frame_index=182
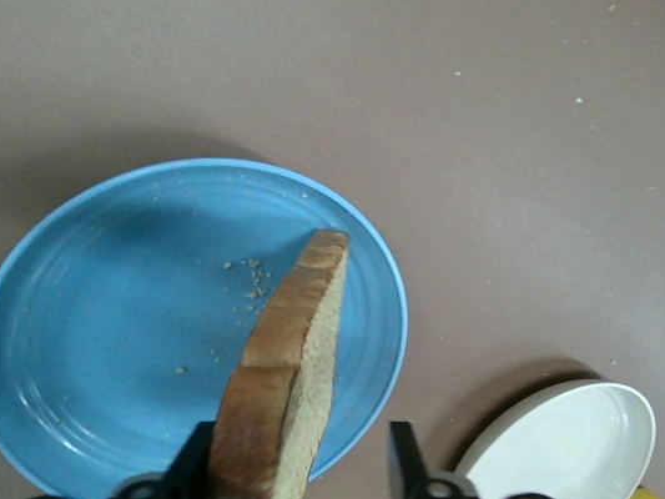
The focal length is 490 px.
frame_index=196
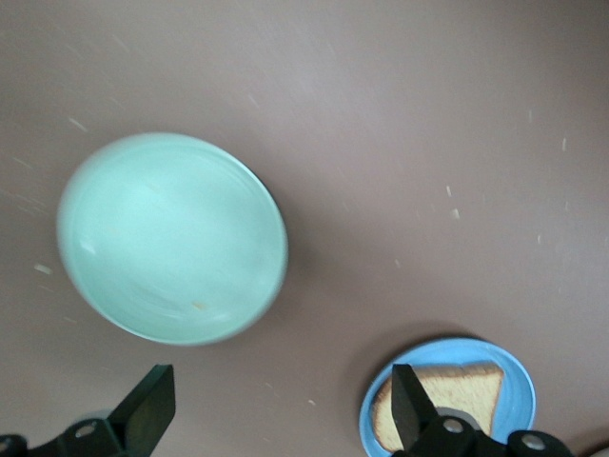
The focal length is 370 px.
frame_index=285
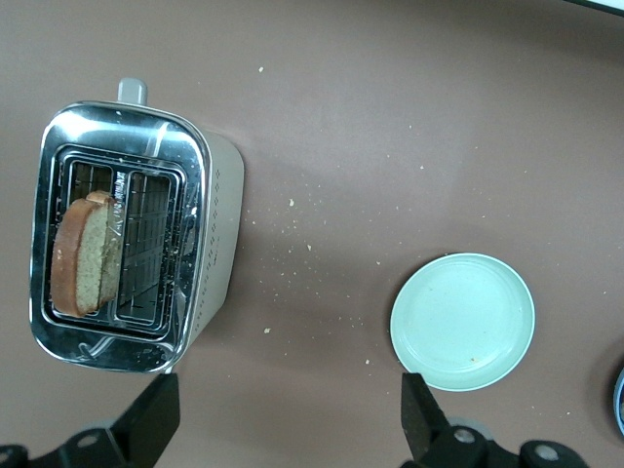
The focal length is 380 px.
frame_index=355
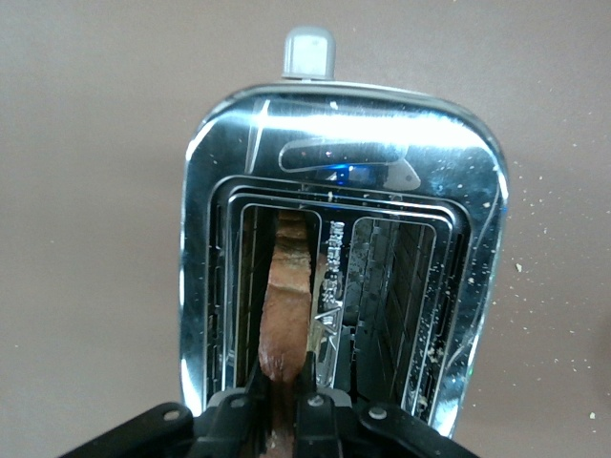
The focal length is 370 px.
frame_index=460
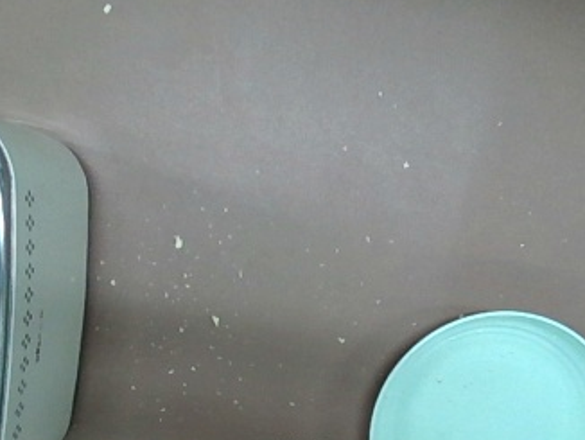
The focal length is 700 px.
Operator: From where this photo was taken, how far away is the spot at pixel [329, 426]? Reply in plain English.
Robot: Close to 53.5 centimeters.
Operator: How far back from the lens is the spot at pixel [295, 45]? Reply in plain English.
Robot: Somewhere near 53.0 centimeters.
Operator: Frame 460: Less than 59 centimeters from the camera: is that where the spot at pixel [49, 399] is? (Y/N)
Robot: Y.
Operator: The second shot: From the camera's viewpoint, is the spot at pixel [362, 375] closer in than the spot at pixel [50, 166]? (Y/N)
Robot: N.
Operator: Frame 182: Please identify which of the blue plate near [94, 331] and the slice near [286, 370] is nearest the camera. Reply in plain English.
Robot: It's the slice.
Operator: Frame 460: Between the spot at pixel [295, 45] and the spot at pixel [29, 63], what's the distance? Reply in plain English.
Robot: 19.6 centimeters
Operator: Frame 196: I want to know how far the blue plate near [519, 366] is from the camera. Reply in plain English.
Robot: Its depth is about 40.4 centimeters.
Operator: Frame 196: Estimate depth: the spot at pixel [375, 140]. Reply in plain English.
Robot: Depth: 34.3 centimeters.
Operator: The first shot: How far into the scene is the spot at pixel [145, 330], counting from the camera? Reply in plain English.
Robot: I'd say 23.8 centimeters.
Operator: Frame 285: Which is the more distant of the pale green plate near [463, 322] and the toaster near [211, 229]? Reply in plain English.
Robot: Farther: the pale green plate
